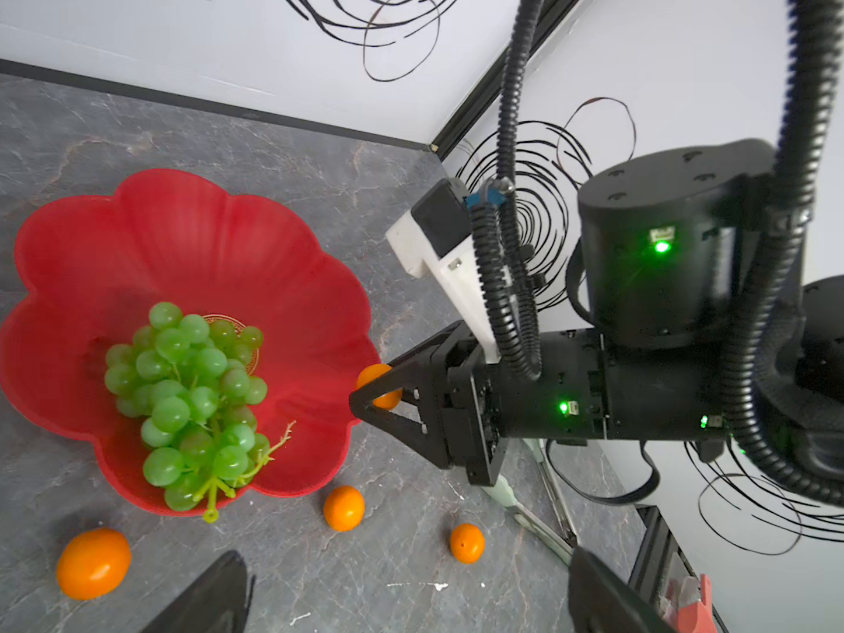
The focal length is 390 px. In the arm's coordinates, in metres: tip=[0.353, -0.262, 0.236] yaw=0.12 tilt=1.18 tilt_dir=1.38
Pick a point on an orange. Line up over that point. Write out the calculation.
Orange: pixel (93, 565)
Spot straight below the gripper: (189, 613)
Error right in the image: about -0.058 m
Error up in the image: about 0.018 m
Image right, in the arm's axes = (cos(yaw), sin(yaw)) = (cos(0.12), sin(0.12)) = (0.993, 0.120)
Image up, in the arm's axes = (-sin(yaw), cos(yaw)) = (-0.120, 0.993)
Move = error right * image right + error up * image up = -0.058 * (0.993, 0.120) + 0.018 * (-0.120, 0.993) = (-0.060, 0.011) m
Target = tip + move = (0.353, -0.262) + (-0.060, 0.011) = (0.293, -0.251) m
Length of the move = sqrt((-0.060)^2 + 0.011^2) = 0.061 m
Lined up before the move (within 0.02 m)? 0.061 >= 0.02, so no
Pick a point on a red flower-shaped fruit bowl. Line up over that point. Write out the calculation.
Red flower-shaped fruit bowl: pixel (198, 247)
Spot straight below the gripper: (189, 613)
Error right in the image: about -0.069 m (measured parallel to the ground, though from here the point appears right of the landing spot)
Error up in the image: about 0.243 m
Image right, in the arm's axes = (cos(yaw), sin(yaw)) = (cos(0.12), sin(0.12)) = (0.993, 0.120)
Image up, in the arm's axes = (-sin(yaw), cos(yaw)) = (-0.120, 0.993)
Move = error right * image right + error up * image up = -0.069 * (0.993, 0.120) + 0.243 * (-0.120, 0.993) = (-0.098, 0.233) m
Target = tip + move = (0.353, -0.262) + (-0.098, 0.233) = (0.255, -0.029) m
Length of the move = sqrt((-0.098)^2 + 0.233^2) = 0.253 m
Lined up before the move (within 0.02 m)? 0.253 >= 0.02, so no
